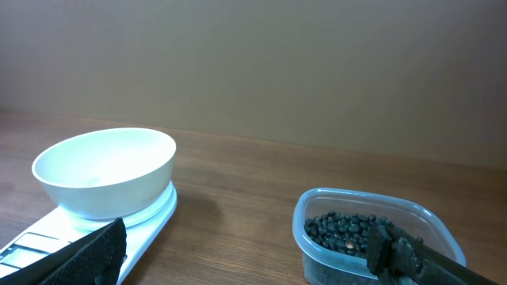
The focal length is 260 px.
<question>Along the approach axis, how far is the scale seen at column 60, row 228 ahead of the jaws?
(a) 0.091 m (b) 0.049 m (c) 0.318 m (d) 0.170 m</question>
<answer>d</answer>
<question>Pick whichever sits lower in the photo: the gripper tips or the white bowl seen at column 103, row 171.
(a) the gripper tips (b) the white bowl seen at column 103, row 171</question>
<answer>a</answer>
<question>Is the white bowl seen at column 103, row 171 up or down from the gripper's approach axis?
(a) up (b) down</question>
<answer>b</answer>
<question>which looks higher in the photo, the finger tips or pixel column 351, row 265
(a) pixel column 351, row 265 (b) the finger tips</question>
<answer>b</answer>
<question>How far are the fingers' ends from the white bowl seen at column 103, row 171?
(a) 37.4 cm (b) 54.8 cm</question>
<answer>a</answer>
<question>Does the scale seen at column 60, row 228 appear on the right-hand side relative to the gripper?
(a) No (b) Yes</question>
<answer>a</answer>
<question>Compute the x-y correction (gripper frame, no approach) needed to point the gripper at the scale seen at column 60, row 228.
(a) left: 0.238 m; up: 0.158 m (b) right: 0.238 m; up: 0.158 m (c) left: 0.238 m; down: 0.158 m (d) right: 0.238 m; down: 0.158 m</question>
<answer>c</answer>
